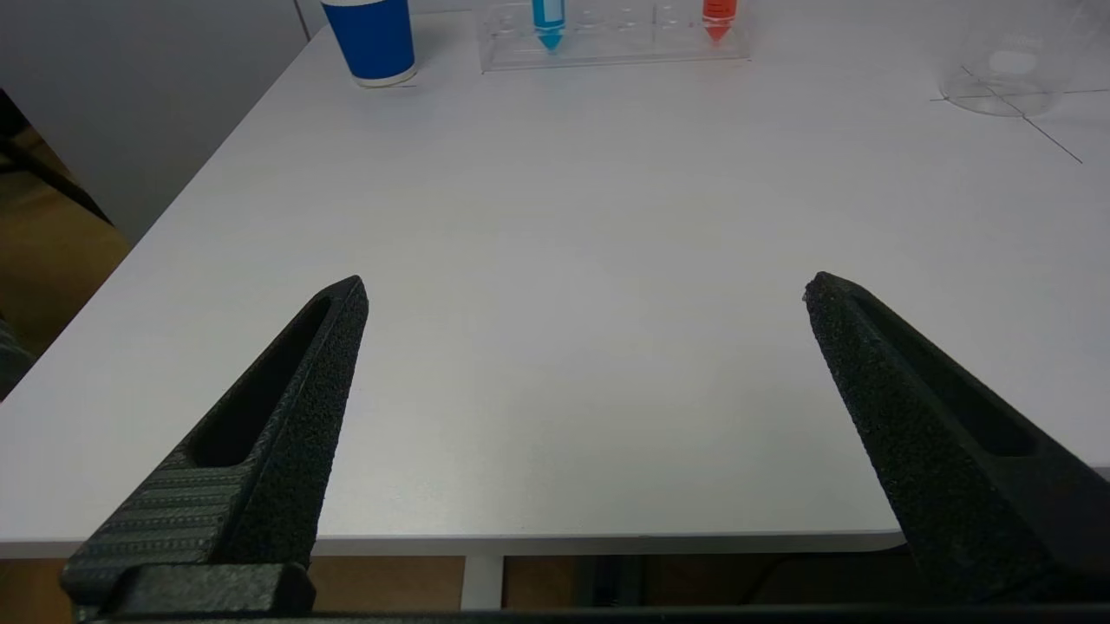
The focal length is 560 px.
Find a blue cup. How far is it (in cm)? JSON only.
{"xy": [371, 27], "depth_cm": 46.2}
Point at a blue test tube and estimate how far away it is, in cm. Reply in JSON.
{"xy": [549, 31], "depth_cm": 50.9}
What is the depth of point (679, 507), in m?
0.22
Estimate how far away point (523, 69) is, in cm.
51.0
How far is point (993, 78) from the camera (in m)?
0.42
